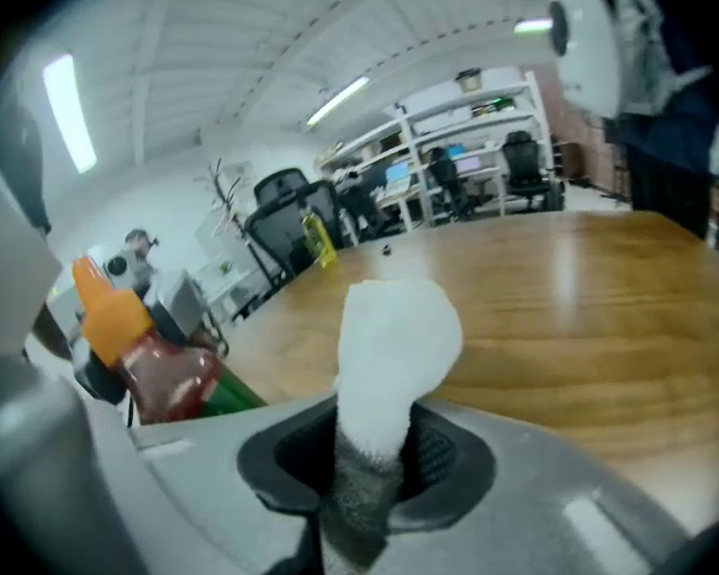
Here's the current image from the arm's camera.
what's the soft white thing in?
the gripper's jaws
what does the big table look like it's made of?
wood, by the look of it
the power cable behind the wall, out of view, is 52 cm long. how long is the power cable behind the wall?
it's 52 cm long.
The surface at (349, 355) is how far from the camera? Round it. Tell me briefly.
From the lens, the surface at (349, 355) is about 0.08 m away.
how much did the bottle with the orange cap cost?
i can't tell its price from the photo.
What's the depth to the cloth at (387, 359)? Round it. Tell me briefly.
The distance from the camera to the cloth at (387, 359) is 0.07 m.
